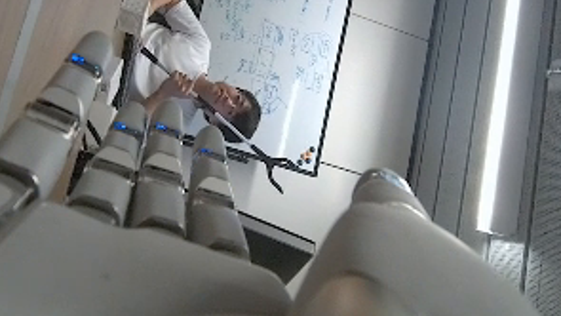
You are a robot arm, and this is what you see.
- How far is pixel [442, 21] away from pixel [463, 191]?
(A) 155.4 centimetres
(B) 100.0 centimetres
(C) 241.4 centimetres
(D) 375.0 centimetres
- (B) 100.0 centimetres
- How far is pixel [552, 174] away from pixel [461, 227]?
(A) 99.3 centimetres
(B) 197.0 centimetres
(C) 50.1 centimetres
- (C) 50.1 centimetres
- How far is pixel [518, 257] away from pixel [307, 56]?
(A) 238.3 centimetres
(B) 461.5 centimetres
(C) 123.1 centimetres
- (C) 123.1 centimetres
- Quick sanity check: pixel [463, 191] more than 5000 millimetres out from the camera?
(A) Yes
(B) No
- (B) No
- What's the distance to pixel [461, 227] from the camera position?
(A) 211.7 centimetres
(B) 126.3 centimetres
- (A) 211.7 centimetres
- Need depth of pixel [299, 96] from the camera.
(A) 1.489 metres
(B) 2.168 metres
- (B) 2.168 metres
